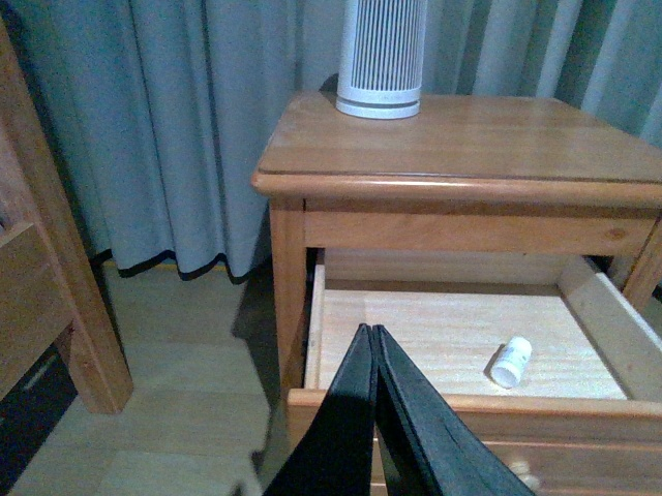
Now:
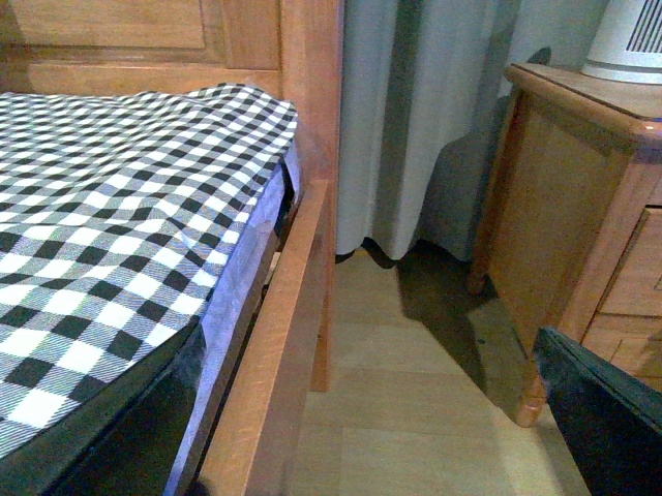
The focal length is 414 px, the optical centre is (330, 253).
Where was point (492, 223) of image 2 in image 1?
hidden
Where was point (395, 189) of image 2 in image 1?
hidden
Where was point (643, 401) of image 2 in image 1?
on the gripper
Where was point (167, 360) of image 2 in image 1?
on the gripper
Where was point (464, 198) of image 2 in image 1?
hidden
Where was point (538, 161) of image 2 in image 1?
hidden
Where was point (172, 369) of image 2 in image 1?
on the gripper
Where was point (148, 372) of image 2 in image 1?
on the gripper
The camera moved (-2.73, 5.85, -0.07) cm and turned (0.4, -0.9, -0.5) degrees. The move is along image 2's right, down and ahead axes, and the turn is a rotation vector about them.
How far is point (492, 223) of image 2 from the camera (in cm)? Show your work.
Match in image 1: hidden, so can't triangulate
Depth ≈ 84.6 cm
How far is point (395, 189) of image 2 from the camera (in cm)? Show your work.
Match in image 1: hidden, so can't triangulate
Depth ≈ 95.7 cm
